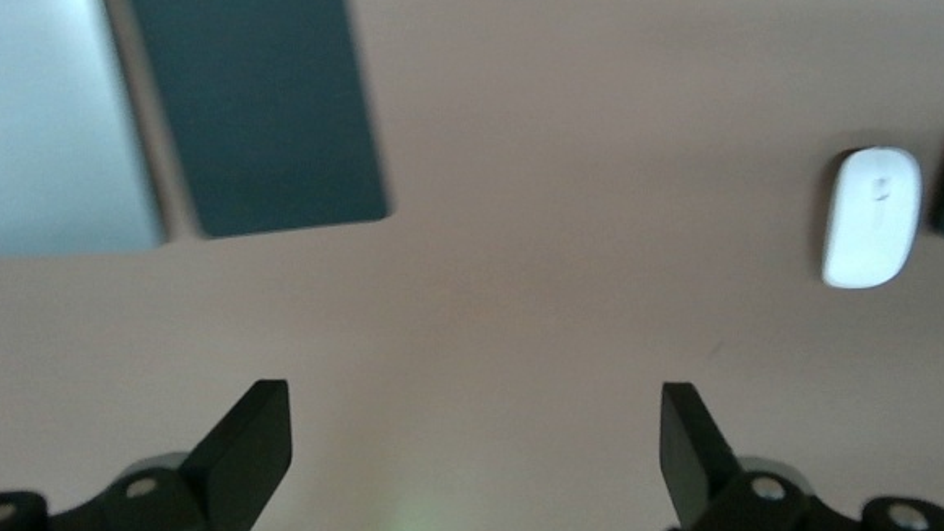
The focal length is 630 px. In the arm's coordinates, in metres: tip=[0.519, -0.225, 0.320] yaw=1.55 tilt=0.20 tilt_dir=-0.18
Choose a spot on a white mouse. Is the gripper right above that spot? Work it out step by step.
White mouse: pixel (873, 220)
Spot straight below the gripper: (513, 138)
Gap right in the picture ≈ 0.265 m
Gap up in the picture ≈ -0.062 m
Picture right, in the arm's axes = (cos(yaw), sin(yaw)) = (cos(1.55), sin(1.55)) = (0.021, 1.000)
Picture up, in the arm's axes = (-sin(yaw), cos(yaw)) = (-1.000, 0.021)
Move = gap right × picture right + gap up × picture up = 0.265 × (0.021, 1.000) + (-0.062) × (-1.000, 0.021) = (0.068, 0.264) m
Target = tip + move = (0.519, -0.225) + (0.068, 0.264) = (0.587, 0.039) m
Distance to move = √(0.068² + 0.264²) = 0.273 m
Lined up (within 0.02 m)? 0.273 ≥ 0.02, so no
